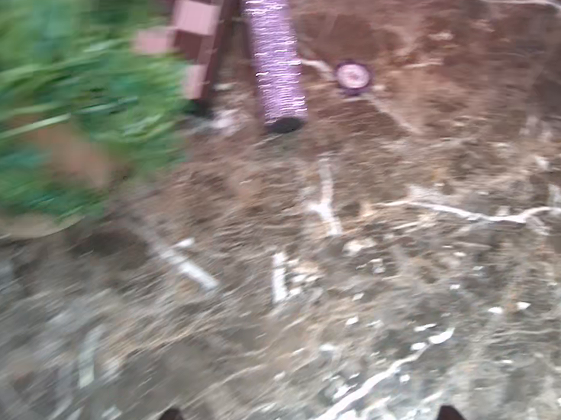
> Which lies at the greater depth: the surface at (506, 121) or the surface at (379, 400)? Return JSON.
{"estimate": "surface at (506, 121)"}
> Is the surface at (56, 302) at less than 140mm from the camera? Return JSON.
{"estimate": false}
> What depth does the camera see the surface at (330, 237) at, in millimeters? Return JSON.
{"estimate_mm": 351}
